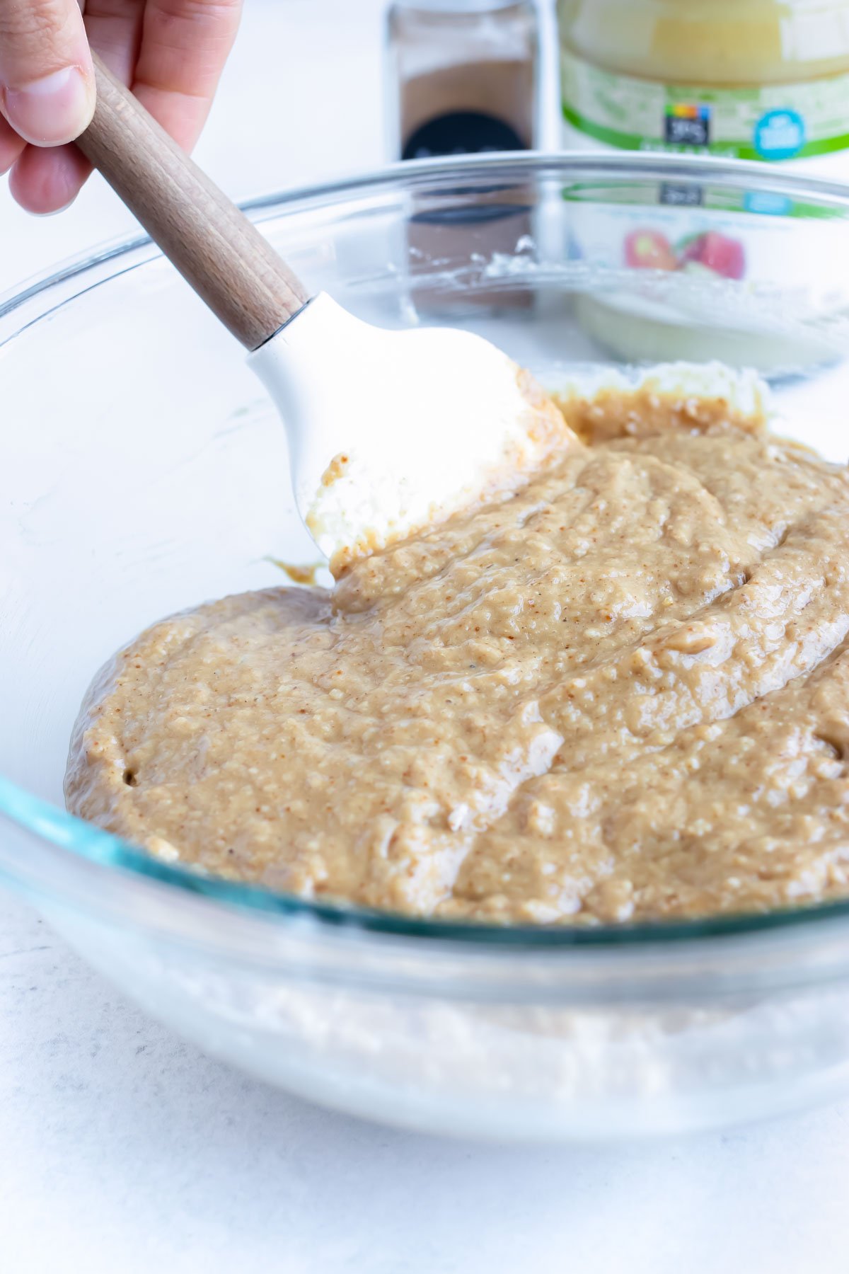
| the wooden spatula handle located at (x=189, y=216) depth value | 42 centimeters |
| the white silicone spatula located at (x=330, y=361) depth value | 43 centimeters |
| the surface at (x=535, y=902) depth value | 34 centimeters |
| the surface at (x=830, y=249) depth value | 47 centimeters |
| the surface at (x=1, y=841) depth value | 33 centimeters |
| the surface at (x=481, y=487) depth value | 44 centimeters |
